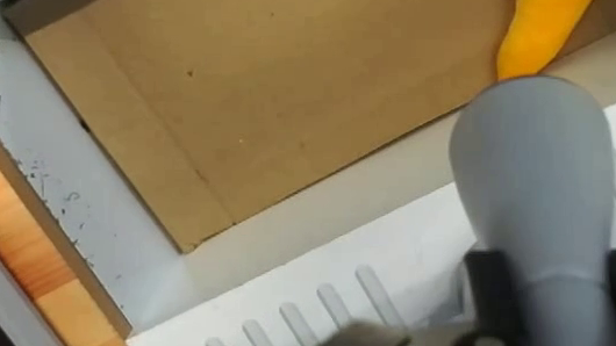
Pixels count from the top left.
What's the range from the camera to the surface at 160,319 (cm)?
About 37.8 cm.

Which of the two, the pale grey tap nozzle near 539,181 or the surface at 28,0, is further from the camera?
The surface at 28,0.

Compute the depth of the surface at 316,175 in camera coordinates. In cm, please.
About 44.6 cm.

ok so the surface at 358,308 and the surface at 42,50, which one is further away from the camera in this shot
The surface at 42,50.

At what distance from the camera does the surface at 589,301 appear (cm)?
About 14.6 cm.

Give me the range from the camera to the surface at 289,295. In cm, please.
About 35.8 cm.

